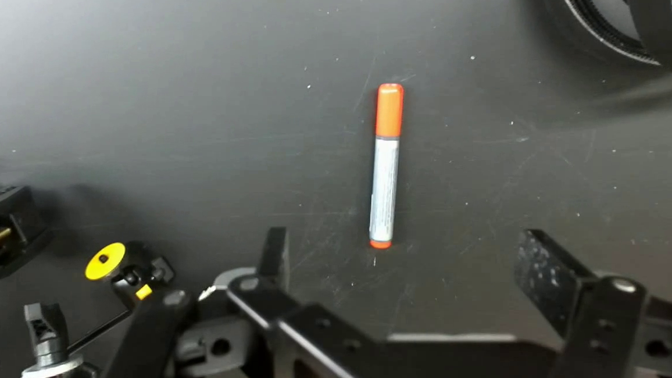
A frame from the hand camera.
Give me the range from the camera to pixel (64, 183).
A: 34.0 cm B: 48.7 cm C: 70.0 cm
A
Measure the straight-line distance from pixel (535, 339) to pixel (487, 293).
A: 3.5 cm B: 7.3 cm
B
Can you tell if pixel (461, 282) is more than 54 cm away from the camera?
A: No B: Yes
A
